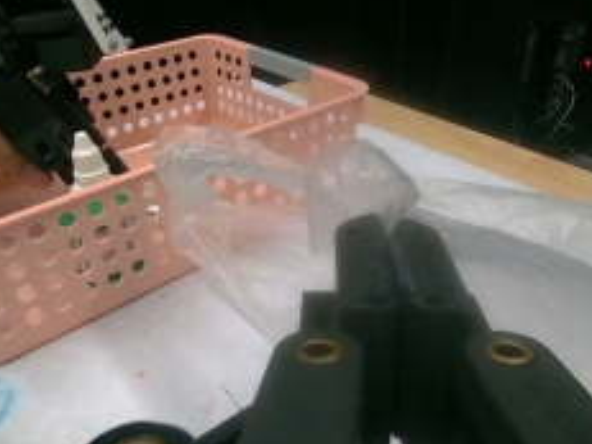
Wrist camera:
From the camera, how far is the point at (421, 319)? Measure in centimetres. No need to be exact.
8 centimetres
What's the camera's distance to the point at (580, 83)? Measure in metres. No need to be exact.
1.80 metres
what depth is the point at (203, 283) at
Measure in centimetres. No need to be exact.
35 centimetres
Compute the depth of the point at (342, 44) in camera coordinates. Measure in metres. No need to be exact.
1.49 metres
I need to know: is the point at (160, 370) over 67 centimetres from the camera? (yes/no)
No
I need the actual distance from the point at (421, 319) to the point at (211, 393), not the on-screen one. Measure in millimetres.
216 millimetres
